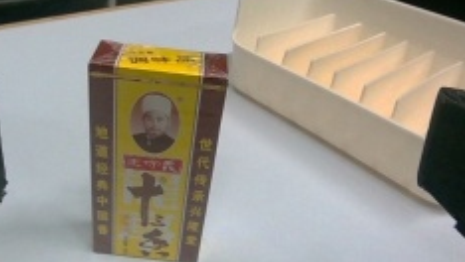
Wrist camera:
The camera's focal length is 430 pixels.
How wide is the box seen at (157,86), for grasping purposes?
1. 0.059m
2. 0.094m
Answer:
1
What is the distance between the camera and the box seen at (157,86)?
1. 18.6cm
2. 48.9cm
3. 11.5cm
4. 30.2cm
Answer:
1
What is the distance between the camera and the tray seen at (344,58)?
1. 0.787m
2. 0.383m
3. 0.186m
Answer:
2
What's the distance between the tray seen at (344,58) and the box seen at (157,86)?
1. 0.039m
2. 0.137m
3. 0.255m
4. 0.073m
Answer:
3
